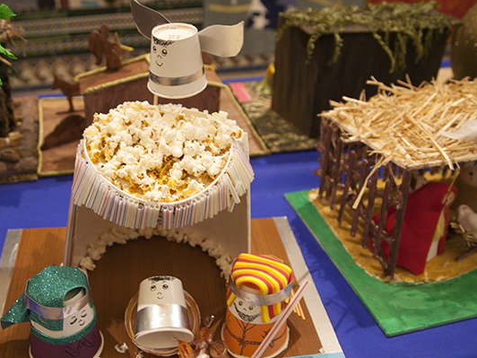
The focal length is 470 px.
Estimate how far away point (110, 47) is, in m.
0.770
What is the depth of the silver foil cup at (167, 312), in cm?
44.1
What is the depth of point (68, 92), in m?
0.829
